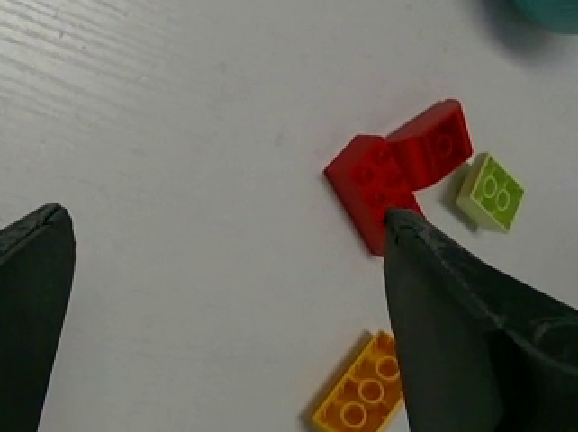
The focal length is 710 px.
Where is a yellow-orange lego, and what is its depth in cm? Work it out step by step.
Location: (362, 402)
Edge pixels: (344, 376), (393, 413)
Size in pixels = √((393 − 344)² + (413 − 376)²) = 61 px
Actual size ≈ 3.1 cm
Distance = focal length × actual size / size in pixels = 710 × 3.1 / 61 = 36.1 cm
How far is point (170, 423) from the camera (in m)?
0.330
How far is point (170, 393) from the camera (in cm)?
32.9
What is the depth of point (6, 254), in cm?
11.1
